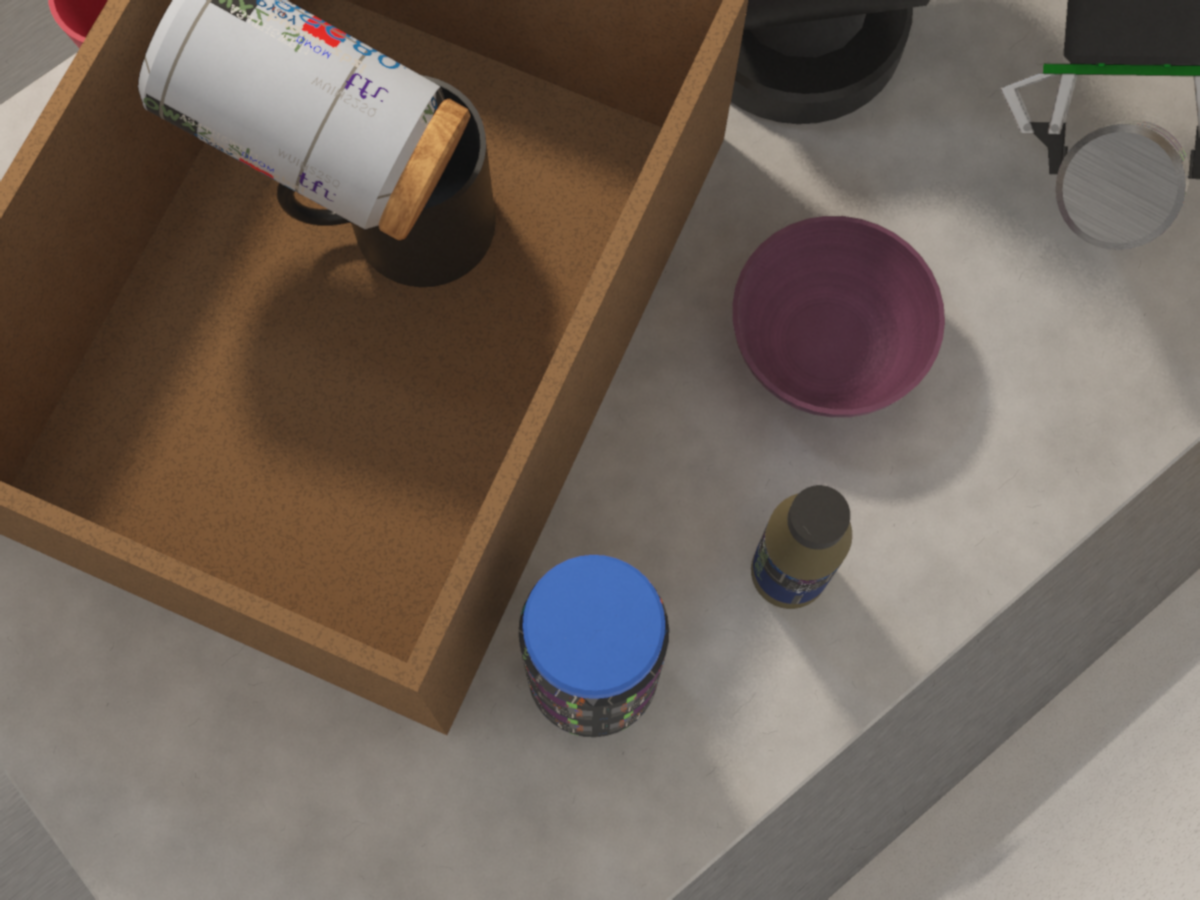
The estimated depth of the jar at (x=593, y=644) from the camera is 78.4 centimeters.
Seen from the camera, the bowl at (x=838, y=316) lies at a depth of 98.9 centimeters.
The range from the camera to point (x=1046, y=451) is 97.1 centimeters.
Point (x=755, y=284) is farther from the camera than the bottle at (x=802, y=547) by 13.2 centimeters.
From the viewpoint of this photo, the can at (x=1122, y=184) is 87.6 centimeters away.
